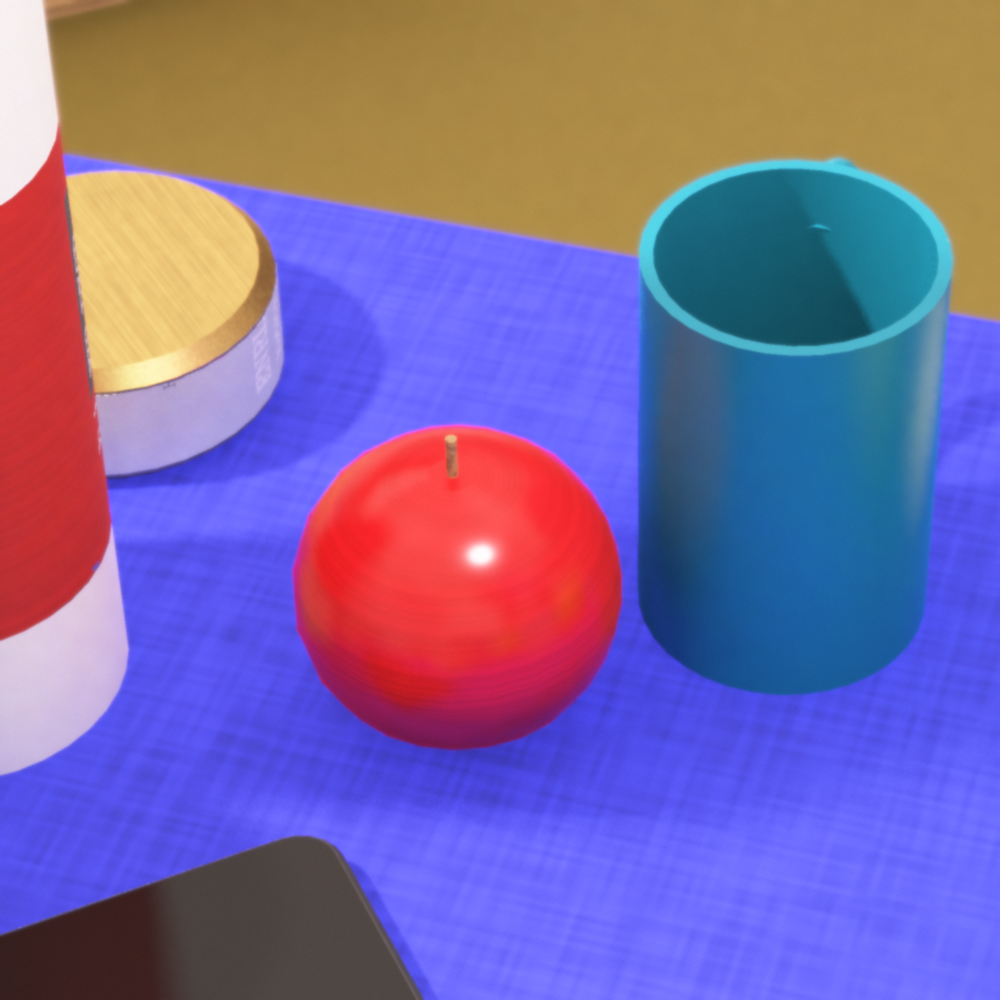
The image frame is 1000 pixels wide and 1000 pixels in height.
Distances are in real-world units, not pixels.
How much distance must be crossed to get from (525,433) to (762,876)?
15.3 cm

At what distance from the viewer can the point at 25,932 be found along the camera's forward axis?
742 millimetres

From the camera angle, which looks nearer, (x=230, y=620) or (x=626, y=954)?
(x=626, y=954)

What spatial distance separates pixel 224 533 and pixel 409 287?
10.1 cm

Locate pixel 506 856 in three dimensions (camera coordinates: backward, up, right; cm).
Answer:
(-76.5, -7.7, 0.1)

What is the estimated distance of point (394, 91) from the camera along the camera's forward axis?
2.378 metres

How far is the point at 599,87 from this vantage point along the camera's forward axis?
237.6 centimetres

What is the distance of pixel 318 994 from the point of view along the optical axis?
2.388ft

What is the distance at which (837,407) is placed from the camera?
742 millimetres

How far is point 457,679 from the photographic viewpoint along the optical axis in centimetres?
74.9

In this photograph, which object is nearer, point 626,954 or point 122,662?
point 626,954

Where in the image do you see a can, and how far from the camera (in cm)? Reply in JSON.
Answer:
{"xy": [173, 316], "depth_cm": 84.8}

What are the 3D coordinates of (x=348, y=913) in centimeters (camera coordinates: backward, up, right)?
(-74.4, -8.7, -3.2)

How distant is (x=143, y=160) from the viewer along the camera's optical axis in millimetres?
2328

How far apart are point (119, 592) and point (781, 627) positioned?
14.9cm

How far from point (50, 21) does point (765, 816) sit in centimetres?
176.2

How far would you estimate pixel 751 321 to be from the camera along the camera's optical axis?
807mm

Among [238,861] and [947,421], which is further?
[947,421]
